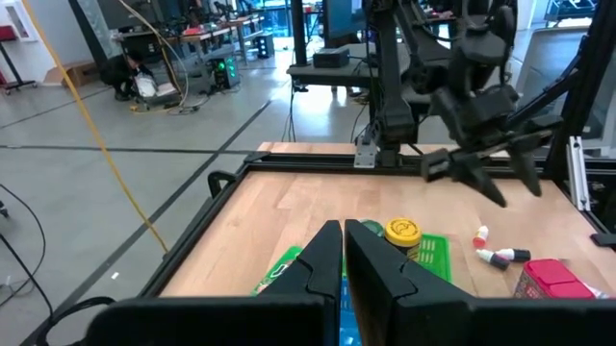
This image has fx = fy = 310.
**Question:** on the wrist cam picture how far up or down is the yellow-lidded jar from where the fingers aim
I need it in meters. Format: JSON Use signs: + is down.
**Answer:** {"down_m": 0.161}

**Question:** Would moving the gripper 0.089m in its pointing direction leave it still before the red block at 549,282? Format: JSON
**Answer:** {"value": true}

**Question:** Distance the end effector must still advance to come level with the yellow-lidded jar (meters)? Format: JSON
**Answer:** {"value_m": 0.278}

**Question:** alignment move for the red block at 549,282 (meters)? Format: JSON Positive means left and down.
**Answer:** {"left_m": -0.272, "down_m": 0.188}

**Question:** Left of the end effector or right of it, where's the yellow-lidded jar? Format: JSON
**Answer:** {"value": "right"}

